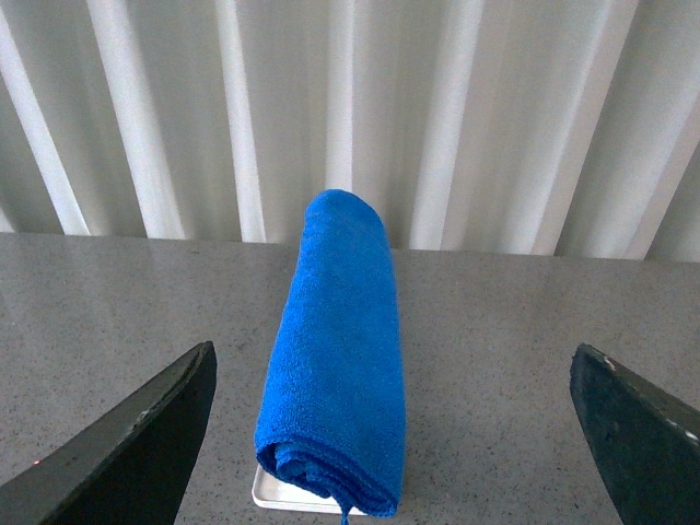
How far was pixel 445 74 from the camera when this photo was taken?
0.566m

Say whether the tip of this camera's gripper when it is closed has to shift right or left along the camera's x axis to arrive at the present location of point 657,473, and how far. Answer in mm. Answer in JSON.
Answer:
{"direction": "right", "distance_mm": 45}

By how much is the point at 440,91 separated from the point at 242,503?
1.730 ft

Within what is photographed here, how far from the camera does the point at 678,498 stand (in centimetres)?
7.2

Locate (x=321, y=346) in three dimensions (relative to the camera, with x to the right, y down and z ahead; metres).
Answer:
(-0.020, 0.053, 0.301)

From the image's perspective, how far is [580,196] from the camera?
0.690 metres

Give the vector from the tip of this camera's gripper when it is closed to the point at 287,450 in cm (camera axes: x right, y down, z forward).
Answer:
(-4.4, 8.0, 14.2)

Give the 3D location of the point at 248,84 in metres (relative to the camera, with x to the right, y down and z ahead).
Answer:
(-0.131, -0.241, 0.567)

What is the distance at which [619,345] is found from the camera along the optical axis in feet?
1.764

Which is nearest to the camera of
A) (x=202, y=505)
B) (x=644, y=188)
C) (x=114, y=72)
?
(x=202, y=505)

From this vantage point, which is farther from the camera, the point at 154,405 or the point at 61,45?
the point at 61,45

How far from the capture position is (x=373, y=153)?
626mm

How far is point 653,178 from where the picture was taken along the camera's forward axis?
63.1cm

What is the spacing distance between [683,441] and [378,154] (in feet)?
1.947

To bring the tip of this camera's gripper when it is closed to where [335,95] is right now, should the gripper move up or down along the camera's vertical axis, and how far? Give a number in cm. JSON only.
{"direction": "up", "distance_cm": 25.4}

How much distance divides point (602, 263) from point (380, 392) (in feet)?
1.881

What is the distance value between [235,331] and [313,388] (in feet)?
0.937

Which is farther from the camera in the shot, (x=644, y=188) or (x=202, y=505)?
(x=644, y=188)

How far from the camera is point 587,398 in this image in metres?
0.093

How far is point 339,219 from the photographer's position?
0.448 m

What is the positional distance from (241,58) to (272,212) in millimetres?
225

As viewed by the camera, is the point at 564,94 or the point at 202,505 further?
the point at 564,94

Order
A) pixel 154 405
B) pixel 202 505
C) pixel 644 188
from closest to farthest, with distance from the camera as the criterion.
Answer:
pixel 154 405
pixel 202 505
pixel 644 188

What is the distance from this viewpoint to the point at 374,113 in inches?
23.33

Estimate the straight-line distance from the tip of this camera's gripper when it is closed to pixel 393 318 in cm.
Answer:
27.0

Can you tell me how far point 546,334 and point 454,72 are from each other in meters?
0.354

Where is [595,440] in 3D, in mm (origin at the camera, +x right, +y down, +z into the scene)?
(52, 36, 91)
